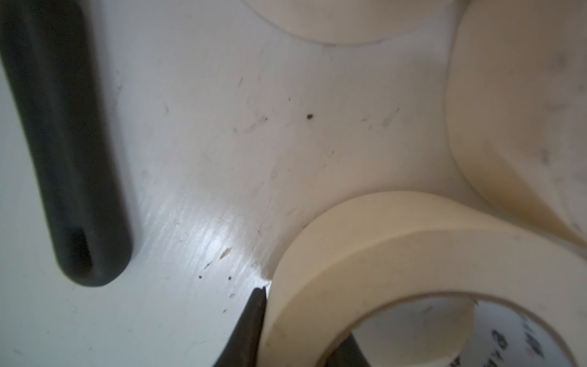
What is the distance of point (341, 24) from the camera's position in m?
0.073

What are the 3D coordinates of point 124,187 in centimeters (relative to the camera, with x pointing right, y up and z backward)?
(-7.4, -0.2, -9.1)

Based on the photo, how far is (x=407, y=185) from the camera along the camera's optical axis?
0.291 feet

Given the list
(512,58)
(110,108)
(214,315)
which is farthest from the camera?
(214,315)

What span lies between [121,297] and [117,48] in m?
0.110

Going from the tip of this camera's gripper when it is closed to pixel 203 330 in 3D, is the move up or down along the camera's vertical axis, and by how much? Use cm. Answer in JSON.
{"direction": "down", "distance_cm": 2.6}

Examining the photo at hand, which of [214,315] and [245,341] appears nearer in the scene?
[245,341]

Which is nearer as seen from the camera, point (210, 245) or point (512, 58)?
point (512, 58)

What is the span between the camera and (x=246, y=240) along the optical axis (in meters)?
0.098

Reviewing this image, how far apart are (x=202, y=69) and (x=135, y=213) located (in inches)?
2.65

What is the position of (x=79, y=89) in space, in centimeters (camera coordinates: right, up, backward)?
(-7.4, 3.0, -7.1)

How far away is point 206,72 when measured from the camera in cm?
7.8

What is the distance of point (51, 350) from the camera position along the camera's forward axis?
0.118m

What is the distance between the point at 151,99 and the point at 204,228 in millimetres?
55

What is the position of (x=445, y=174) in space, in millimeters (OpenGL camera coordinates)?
(65, 3, -87)

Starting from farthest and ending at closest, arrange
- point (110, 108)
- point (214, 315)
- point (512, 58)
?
point (214, 315)
point (110, 108)
point (512, 58)

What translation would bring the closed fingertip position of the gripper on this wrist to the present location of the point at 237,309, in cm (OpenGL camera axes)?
(-2.9, -1.3, -1.4)

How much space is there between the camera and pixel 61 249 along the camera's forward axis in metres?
0.085

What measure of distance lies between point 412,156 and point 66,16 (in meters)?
0.130

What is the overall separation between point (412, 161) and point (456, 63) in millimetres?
35

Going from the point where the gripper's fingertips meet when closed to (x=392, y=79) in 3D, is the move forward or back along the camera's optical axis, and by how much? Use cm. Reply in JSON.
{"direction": "back", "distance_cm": 1.8}

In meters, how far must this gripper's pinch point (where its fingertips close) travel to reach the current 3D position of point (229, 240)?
0.039

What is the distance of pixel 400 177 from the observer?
88 mm

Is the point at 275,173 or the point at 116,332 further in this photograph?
the point at 116,332

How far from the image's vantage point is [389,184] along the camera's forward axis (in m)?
0.089

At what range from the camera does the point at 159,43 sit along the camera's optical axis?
7.5cm
